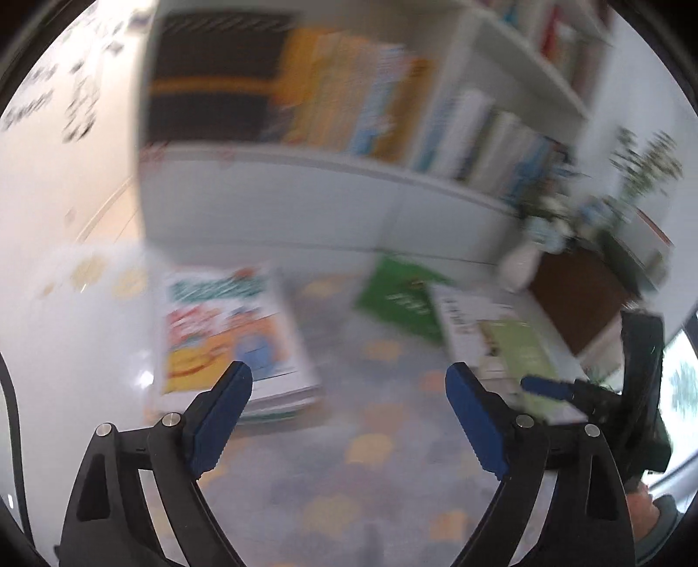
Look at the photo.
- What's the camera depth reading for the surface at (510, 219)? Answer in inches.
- 22.2 inches, roughly.
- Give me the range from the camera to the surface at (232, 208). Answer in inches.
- Close to 15.3 inches.
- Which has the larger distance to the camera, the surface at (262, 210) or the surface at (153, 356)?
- It would be the surface at (262, 210).
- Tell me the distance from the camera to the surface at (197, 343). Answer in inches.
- Depth: 9.8 inches.
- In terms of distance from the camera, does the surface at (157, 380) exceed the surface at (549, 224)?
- no
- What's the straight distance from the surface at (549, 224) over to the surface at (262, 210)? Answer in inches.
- approx 23.4 inches
